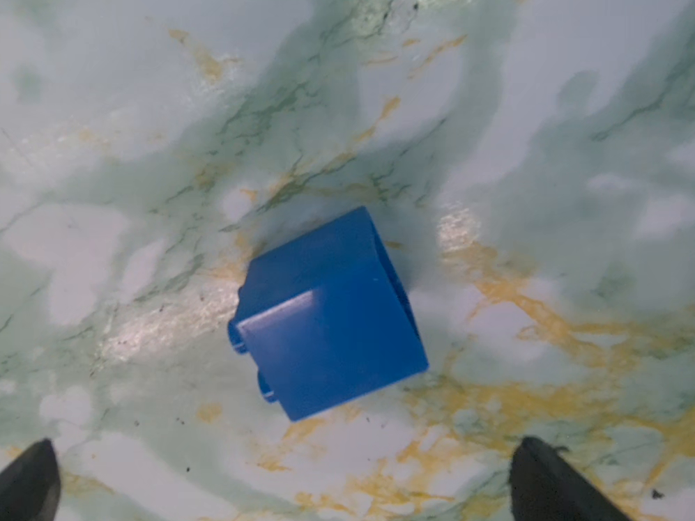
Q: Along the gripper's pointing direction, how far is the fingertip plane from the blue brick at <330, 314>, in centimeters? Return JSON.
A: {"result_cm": 2.5}
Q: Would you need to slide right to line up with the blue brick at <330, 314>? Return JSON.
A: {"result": true}
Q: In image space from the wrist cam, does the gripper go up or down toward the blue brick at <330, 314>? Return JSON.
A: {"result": "up"}
